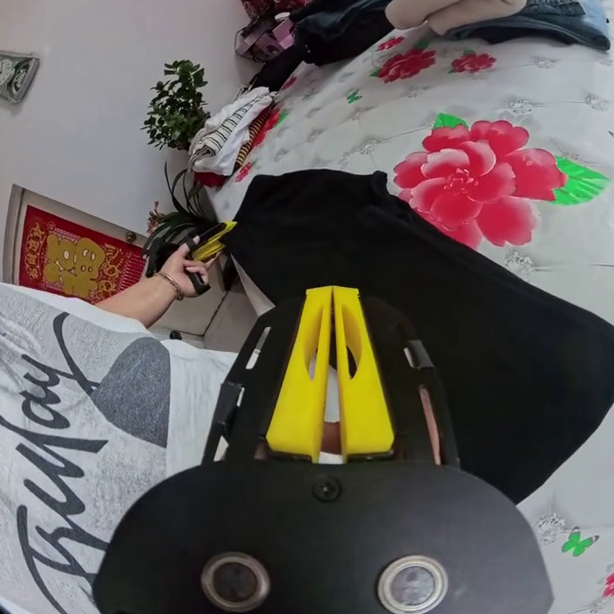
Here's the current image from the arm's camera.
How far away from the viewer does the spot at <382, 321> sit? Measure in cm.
Around 9.4 centimeters

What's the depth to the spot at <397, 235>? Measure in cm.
Around 24.3 centimeters

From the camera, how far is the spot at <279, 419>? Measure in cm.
Around 6.7 centimeters

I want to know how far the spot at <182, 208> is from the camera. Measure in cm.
Around 123.2 centimeters

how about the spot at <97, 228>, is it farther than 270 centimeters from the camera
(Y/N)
N

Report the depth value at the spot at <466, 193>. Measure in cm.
Around 21.1 centimeters

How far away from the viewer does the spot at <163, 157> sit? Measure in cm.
Around 113.2 centimeters

